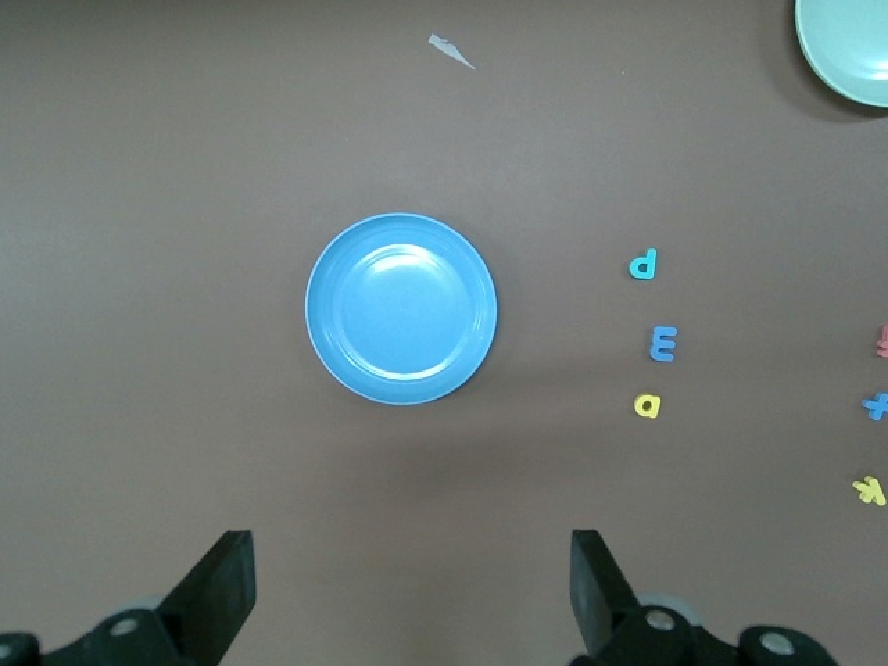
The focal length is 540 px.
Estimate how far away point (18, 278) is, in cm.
59.0
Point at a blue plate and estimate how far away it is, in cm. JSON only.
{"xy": [400, 307], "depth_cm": 57.0}
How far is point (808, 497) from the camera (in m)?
0.58
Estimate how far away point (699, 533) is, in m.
0.59
